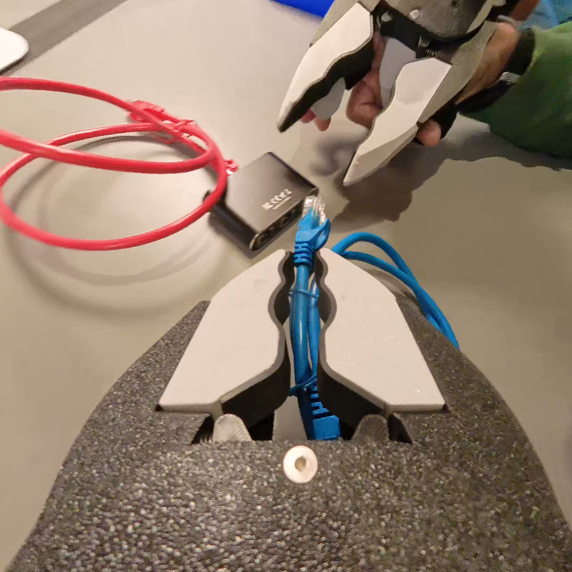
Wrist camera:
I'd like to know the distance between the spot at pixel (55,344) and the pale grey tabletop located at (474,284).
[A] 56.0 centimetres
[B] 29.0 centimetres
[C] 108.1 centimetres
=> [B]
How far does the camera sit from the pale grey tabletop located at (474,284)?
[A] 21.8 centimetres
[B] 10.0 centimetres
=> [A]
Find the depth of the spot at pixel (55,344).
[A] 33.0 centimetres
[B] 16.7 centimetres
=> [B]
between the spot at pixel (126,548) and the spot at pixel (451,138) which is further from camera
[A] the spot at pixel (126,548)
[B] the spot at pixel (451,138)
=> [B]
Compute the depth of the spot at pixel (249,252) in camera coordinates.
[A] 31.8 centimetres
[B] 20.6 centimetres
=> [B]
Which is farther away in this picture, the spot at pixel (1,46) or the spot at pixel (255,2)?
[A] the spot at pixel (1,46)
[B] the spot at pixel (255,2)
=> [B]
